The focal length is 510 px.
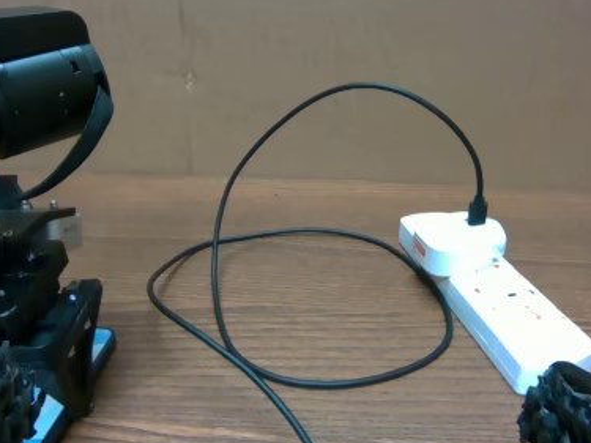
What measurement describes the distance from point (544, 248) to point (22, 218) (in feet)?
1.440

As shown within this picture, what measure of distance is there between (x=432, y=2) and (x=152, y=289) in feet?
1.328

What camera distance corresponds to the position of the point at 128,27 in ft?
1.873

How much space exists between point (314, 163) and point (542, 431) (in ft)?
1.780

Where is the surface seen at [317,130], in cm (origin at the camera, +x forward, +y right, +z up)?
(60.7, 2.6, 10.9)

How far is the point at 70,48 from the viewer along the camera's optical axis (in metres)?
0.252

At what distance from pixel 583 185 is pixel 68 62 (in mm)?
582

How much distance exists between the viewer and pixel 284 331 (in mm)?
382

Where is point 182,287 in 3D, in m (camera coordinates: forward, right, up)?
(0.430, -0.095, -0.055)

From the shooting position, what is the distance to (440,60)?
0.558 meters

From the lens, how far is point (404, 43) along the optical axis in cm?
55.3

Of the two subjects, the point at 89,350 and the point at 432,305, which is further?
the point at 432,305

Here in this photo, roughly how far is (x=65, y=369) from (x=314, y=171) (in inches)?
16.55

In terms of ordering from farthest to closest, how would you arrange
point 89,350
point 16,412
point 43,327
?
point 89,350 → point 43,327 → point 16,412

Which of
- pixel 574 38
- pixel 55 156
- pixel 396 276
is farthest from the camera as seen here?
pixel 55 156

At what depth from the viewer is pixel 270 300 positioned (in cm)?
41.7

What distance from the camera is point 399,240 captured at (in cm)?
49.7

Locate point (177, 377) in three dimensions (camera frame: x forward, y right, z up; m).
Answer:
(0.343, -0.078, -0.103)

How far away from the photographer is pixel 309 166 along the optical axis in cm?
62.8

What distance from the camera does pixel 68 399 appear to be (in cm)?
27.9

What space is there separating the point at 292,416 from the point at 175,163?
0.417 meters

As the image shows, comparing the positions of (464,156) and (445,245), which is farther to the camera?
(464,156)

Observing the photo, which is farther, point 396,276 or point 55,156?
point 55,156
